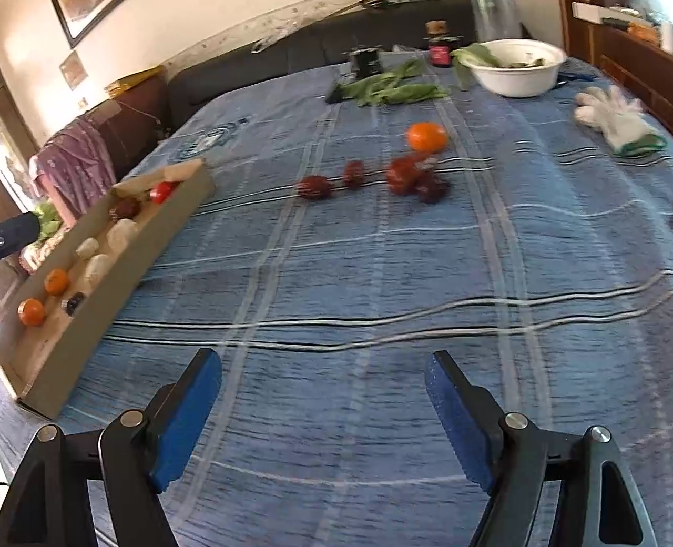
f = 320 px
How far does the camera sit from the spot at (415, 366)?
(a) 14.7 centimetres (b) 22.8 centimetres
a
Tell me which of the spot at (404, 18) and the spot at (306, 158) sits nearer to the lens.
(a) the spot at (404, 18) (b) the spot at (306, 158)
b
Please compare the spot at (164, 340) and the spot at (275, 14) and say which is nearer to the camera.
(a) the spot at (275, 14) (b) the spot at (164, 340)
b
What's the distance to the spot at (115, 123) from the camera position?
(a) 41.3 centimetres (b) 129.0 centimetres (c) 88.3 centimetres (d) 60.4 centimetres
b
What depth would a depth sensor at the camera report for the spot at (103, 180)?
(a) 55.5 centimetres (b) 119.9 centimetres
b
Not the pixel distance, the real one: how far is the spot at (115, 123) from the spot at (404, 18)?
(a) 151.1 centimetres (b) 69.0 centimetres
a
